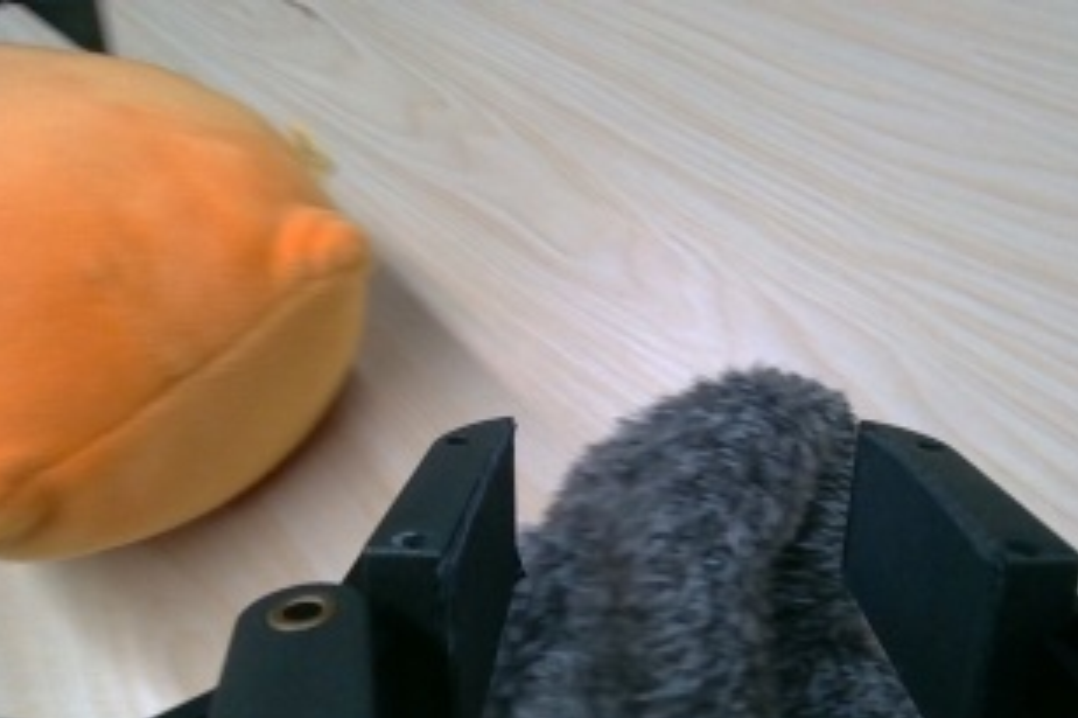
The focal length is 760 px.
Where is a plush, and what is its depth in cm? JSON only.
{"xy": [120, 257], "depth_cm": 15.8}
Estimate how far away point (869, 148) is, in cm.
27.9
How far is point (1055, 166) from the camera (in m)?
0.260
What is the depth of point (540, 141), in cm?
30.7
